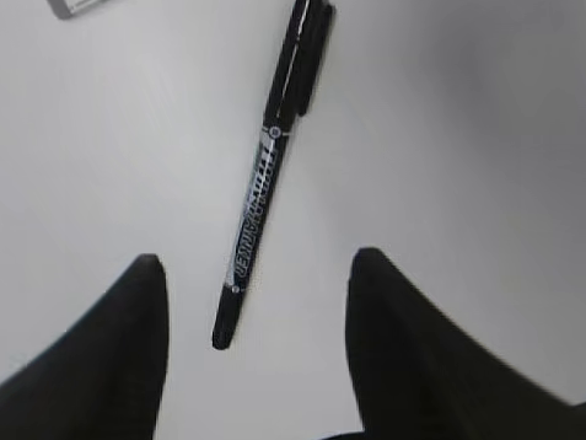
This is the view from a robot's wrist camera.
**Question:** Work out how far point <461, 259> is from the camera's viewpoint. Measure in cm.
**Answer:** 23.2

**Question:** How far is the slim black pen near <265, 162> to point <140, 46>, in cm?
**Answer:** 6.0

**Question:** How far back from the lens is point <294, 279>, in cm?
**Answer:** 23.5

